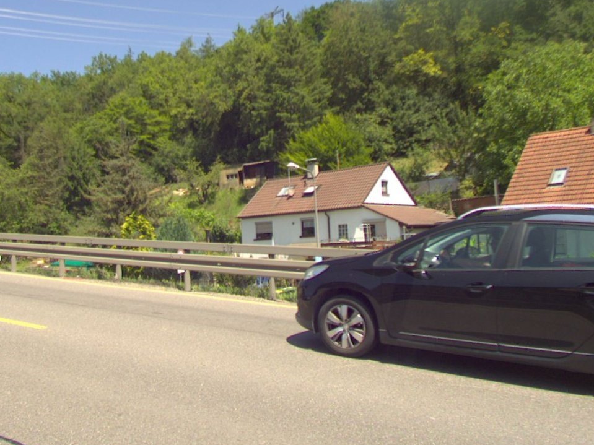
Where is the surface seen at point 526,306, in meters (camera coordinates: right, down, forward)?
(1.89, 0.68, 5.71)

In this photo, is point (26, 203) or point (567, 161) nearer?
point (567, 161)

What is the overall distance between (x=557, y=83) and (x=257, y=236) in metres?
21.8

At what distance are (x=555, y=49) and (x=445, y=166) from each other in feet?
55.1

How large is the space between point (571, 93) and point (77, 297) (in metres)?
38.9

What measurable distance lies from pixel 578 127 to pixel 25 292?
40.1 m

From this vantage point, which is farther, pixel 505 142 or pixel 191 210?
pixel 191 210

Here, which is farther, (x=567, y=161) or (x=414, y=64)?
(x=414, y=64)

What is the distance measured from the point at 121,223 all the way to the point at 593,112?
101 feet

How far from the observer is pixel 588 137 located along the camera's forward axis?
34979mm

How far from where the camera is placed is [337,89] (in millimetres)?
71307

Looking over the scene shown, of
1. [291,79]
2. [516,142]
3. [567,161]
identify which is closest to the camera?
[567,161]

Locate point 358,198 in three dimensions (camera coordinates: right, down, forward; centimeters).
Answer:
(378, -151, 4124)

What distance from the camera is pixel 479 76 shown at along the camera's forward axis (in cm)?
7094

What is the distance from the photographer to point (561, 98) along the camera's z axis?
42444 millimetres

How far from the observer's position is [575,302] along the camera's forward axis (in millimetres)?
5423

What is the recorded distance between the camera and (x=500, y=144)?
42920 millimetres

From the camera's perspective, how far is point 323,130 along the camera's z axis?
55282 millimetres

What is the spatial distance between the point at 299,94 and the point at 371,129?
9.29 metres

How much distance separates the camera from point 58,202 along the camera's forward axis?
238ft

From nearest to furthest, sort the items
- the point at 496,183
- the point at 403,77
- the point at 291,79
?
the point at 496,183
the point at 291,79
the point at 403,77

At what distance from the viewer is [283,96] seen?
203 ft

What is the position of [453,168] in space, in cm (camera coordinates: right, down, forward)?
(1188, -421, 5149)
